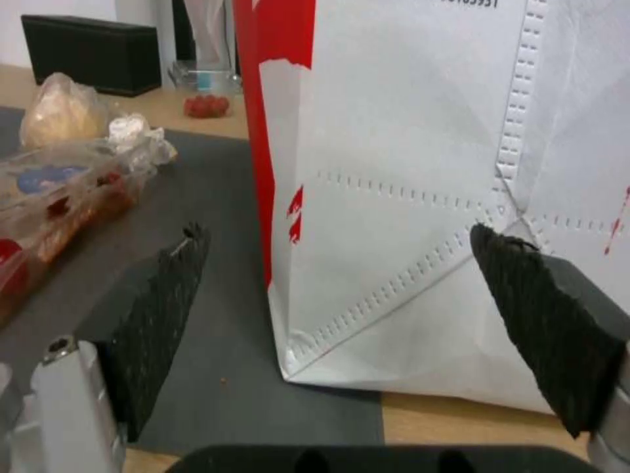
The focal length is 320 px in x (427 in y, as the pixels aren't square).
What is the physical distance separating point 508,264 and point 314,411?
12.2cm

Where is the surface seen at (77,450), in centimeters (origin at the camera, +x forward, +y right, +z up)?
(6.2, -4.6, -3.0)

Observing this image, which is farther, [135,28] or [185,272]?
[135,28]

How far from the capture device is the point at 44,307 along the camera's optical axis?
0.223 meters

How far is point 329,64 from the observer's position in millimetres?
141

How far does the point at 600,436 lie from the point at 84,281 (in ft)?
0.977

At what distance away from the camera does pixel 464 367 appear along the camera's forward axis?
0.178 metres

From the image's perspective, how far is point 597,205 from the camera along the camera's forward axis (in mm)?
140

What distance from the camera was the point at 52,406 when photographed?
0.066 metres

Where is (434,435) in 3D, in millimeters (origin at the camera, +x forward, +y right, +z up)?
(181, 67, -82)

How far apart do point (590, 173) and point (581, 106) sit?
2.2cm

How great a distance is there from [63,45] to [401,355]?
0.764m

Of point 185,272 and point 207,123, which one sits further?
point 207,123

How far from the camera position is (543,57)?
0.128 m

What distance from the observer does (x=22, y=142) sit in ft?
1.221

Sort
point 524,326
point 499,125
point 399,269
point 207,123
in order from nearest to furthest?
point 524,326, point 499,125, point 399,269, point 207,123

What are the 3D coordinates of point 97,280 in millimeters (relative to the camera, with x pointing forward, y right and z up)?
(246, -169, -22)

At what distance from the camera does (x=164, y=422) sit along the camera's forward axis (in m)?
0.172

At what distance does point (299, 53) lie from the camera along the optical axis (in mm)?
144

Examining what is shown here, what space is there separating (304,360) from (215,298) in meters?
0.090

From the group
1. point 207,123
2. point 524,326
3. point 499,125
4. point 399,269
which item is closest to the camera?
point 524,326

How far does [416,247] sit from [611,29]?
0.317ft

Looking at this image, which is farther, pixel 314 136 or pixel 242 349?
pixel 242 349
